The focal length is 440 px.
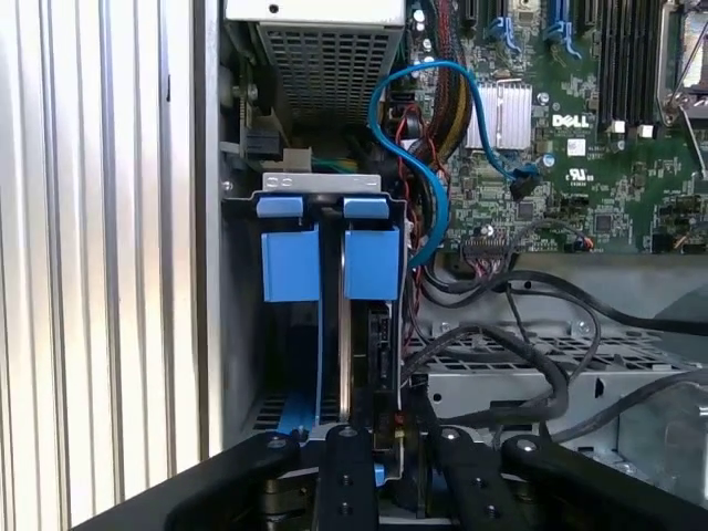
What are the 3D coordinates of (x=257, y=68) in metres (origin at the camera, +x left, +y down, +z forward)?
(0.041, -0.087, 0.186)

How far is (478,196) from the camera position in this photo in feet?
0.995

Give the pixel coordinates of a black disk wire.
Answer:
[520,354]

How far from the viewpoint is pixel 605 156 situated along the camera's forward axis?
0.307 meters

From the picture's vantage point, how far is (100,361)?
30.7 centimetres

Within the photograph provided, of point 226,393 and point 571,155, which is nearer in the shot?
point 226,393

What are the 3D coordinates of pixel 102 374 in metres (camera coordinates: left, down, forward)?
(0.178, 0.073, 0.307)

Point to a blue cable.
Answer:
(438, 188)

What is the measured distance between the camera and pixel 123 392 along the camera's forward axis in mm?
309

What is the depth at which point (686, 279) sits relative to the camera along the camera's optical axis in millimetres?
329

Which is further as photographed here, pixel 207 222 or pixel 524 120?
pixel 524 120

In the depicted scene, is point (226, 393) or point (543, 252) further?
point (543, 252)

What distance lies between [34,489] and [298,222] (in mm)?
303

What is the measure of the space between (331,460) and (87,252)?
0.908 feet

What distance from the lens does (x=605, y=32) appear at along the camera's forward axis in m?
0.295

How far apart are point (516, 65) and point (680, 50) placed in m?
0.119

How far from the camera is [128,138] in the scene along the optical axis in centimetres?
29.9

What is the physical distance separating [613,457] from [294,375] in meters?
0.184

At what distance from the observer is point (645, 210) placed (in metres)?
0.314
